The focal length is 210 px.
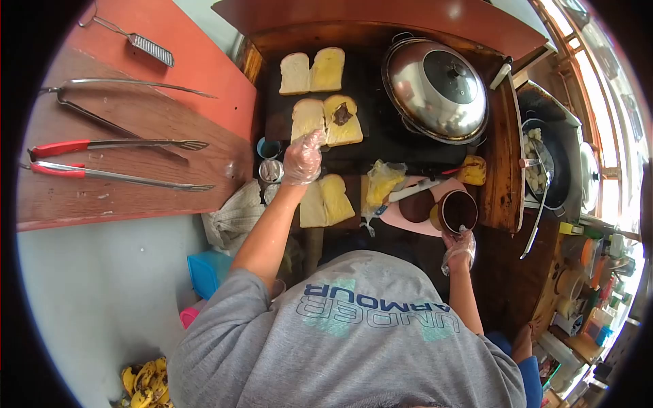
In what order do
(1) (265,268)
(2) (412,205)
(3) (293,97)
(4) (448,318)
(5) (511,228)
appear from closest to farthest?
(4) (448,318)
(1) (265,268)
(5) (511,228)
(3) (293,97)
(2) (412,205)

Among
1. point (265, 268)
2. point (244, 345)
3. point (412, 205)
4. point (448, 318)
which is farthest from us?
point (412, 205)

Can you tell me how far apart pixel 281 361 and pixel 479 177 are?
2.450 feet

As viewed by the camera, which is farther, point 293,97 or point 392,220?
point 392,220

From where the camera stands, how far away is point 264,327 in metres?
0.214

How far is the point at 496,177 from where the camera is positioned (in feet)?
1.708

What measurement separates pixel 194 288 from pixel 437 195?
32.83 inches

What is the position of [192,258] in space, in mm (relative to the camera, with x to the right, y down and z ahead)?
(-415, 137, 486)

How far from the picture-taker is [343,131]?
1.713 feet

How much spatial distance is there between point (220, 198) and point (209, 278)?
0.213m

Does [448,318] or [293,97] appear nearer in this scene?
[448,318]

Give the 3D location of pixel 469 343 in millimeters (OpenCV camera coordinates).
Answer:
(188, 188, 208)

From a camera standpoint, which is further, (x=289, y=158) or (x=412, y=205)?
(x=412, y=205)

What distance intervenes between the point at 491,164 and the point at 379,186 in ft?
1.319

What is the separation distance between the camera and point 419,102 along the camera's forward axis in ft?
1.462

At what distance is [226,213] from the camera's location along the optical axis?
1.568 ft

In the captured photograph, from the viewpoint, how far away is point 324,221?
678mm

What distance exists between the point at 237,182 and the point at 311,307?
0.448 m

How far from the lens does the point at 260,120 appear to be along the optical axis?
604 millimetres

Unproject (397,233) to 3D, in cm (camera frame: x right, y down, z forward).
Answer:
(36.6, 14.1, 123.8)

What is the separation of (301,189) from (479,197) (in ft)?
1.983

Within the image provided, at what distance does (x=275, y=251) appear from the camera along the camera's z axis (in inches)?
16.19

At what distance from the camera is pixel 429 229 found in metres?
0.670
